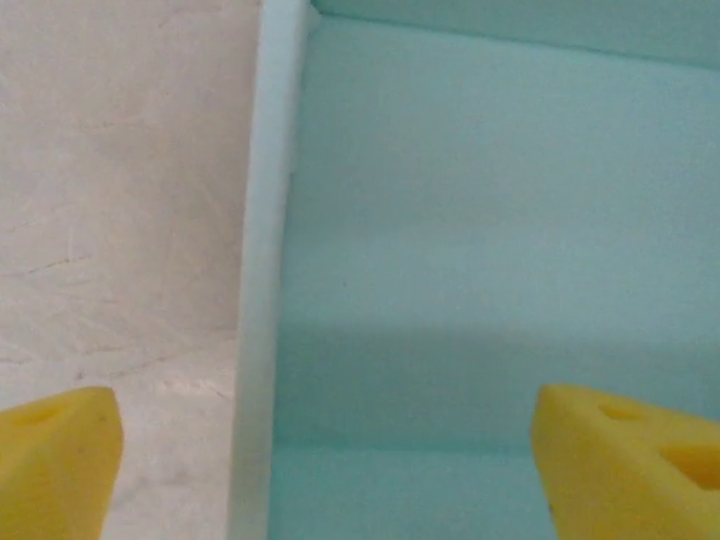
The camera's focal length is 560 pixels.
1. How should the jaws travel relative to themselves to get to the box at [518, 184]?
5.0 cm to the right, then 1.3 cm up, then 6.4 cm forward
